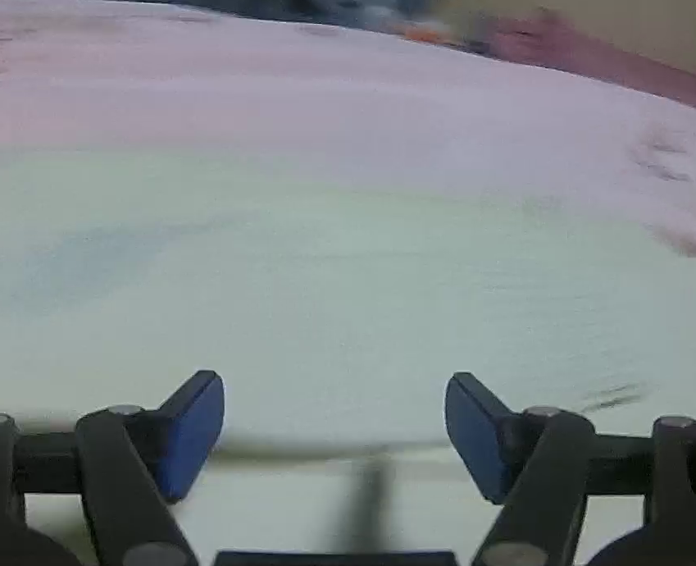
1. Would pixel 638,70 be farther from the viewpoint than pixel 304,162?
Yep.
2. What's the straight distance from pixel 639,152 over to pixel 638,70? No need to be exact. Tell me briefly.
Around 129 cm, point to point.
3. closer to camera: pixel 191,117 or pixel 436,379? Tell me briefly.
Pixel 436,379, it seems.
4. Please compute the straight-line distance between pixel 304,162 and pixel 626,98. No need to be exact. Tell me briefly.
Around 38 cm, point to point.
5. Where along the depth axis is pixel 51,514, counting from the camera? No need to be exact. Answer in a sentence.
It's 15 cm away.
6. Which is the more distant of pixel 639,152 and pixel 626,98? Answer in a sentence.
The farther one is pixel 626,98.
